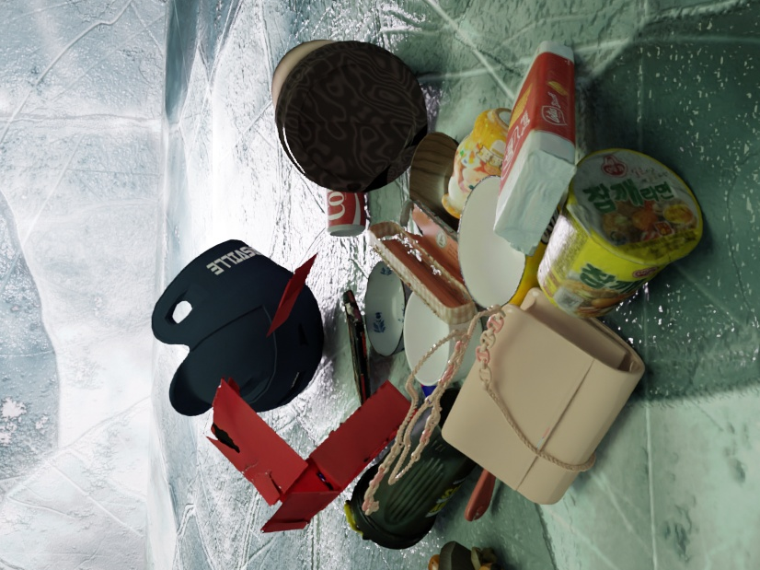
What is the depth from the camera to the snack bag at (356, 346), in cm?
106.8
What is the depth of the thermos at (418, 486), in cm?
88.0
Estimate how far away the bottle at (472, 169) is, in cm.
78.9
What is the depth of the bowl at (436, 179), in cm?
89.0
